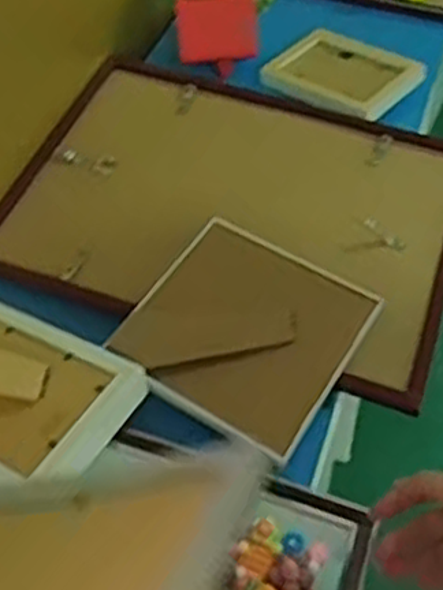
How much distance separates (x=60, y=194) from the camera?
81.8 centimetres

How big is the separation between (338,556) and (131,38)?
2.183ft

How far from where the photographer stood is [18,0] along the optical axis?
1.027 metres

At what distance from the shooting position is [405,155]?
0.845m

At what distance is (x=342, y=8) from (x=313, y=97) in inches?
8.09

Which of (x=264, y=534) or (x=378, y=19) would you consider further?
(x=378, y=19)

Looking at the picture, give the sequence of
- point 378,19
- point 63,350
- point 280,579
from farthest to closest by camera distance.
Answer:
point 378,19 → point 63,350 → point 280,579

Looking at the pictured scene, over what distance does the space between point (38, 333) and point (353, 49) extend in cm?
49.9

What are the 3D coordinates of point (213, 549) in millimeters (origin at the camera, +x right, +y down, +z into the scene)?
(-3, 116, 413)

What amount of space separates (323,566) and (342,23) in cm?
68.9

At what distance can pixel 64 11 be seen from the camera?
106.4 cm

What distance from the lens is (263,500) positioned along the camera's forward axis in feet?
2.117

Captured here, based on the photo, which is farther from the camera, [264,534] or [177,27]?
[177,27]

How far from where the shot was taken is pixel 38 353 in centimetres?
68.9

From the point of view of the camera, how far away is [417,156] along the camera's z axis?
84.1 cm

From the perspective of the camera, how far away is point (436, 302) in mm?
767

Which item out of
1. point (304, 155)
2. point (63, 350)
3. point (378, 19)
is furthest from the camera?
point (378, 19)

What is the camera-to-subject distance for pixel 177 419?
0.693m

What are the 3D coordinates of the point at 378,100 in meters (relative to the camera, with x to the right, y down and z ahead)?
(0.168, -0.209, 0.893)

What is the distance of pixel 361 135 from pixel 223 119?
0.472ft

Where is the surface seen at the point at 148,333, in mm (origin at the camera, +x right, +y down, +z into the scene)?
(-60, 30, 707)

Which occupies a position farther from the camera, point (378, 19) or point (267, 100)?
point (378, 19)

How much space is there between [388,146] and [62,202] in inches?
13.00
